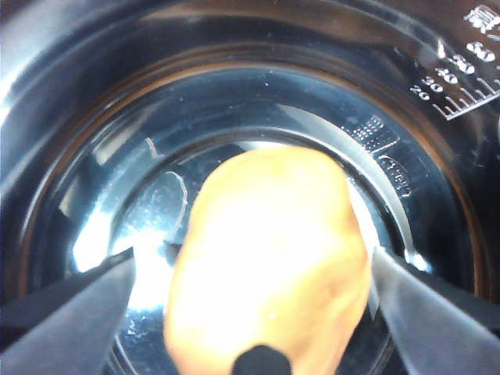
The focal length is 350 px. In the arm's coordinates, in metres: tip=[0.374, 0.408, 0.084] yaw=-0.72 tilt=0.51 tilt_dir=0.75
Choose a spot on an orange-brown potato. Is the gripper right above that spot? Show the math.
Orange-brown potato: pixel (269, 258)
Spot straight below the gripper: (255, 254)
Error right in the picture: about 0.001 m
Error up in the picture: about 0.001 m
Picture right, in the arm's axes = (cos(yaw), sin(yaw)) = (cos(-0.72), sin(-0.72)) = (0.752, -0.659)
Picture up, in the arm's axes = (-sin(yaw), cos(yaw)) = (0.659, 0.752)
Move = error right * picture right + error up * picture up = 0.001 * (0.752, -0.659) + 0.001 * (0.659, 0.752) = (0.001, 0.000) m
Goal = tip + move = (0.374, 0.408) + (0.001, 0.000) = (0.375, 0.408) m
Distance to move = sqrt(0.001^2 + 0.000^2) = 0.001 m
Lined up (within 0.02 m)? 0.001 < 0.02, so yes
